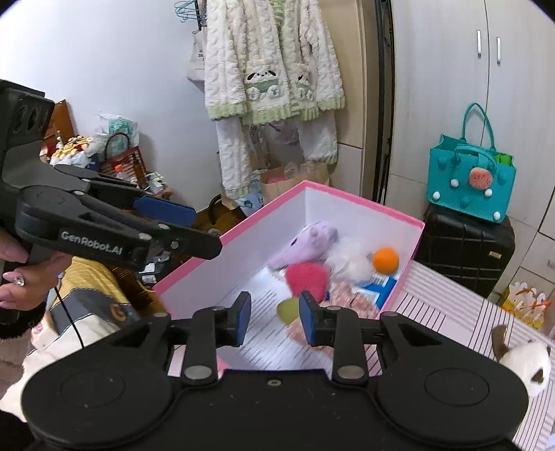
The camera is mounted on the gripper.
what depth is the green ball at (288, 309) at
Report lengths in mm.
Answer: About 321 mm
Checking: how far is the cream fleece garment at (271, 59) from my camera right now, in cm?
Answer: About 73.4 cm
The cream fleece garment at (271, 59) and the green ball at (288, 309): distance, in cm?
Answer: About 82.5 cm
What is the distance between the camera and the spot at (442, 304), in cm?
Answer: About 32.6 cm
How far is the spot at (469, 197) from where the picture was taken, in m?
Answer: About 0.637 m
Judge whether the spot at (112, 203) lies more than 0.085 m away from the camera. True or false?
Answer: True
